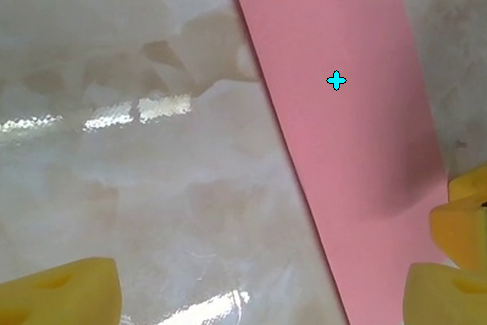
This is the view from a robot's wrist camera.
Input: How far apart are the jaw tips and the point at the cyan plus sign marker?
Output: Roughly 12cm
